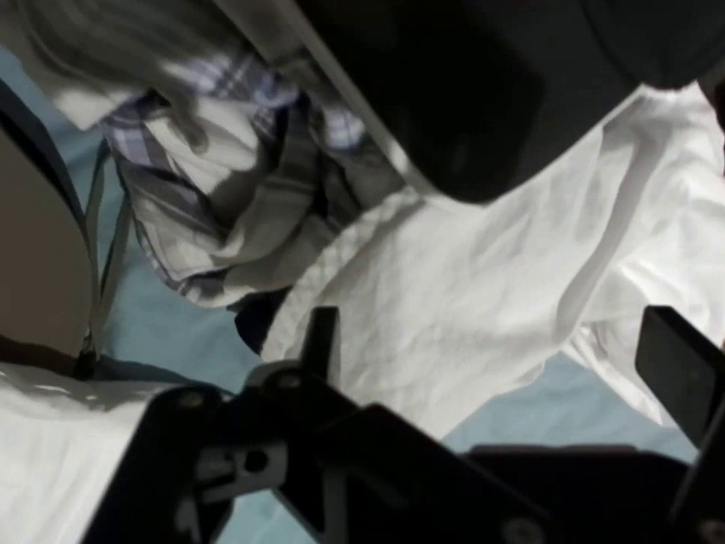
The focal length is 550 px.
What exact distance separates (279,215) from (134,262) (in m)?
0.102

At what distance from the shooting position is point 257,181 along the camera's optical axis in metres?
0.269

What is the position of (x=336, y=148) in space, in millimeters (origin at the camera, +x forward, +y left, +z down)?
(231, 11, -51)

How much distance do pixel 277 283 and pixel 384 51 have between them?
0.151 metres

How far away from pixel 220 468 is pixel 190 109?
16.2cm

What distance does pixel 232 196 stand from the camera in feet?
0.903

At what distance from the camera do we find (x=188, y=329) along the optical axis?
35.3cm

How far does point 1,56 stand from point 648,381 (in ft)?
0.912

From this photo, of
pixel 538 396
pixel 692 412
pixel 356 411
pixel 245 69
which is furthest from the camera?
pixel 538 396

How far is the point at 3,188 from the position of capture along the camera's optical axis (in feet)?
0.855

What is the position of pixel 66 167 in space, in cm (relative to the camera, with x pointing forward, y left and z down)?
(28.0, 14.5, -5.2)

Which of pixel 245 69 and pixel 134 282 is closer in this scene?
pixel 245 69

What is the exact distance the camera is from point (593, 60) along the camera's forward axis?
0.197m

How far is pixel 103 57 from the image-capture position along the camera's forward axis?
0.203m

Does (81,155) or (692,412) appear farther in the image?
(81,155)

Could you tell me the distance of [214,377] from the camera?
0.382m

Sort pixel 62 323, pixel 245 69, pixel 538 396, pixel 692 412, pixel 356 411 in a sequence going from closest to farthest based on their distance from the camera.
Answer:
1. pixel 356 411
2. pixel 692 412
3. pixel 245 69
4. pixel 62 323
5. pixel 538 396

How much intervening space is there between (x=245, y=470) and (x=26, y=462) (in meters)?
0.302

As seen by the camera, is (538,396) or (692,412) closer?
(692,412)

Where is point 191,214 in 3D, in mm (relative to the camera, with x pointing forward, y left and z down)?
(262, 79, -27)

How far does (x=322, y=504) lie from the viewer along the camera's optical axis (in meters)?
0.103

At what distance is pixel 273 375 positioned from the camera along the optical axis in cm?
11.7
